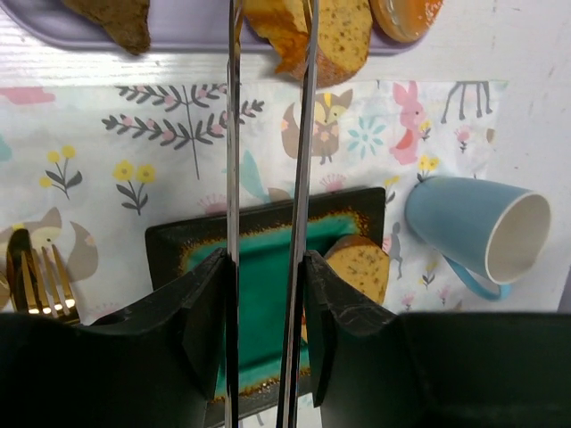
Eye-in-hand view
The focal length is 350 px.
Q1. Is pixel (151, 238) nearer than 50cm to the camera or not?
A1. yep

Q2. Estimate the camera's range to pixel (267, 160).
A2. 28.2cm

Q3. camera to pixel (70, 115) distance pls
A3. 21.9cm

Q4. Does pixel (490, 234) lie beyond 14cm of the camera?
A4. yep

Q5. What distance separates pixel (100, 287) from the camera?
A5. 26.1cm

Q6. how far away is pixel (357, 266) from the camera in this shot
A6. 30.6cm

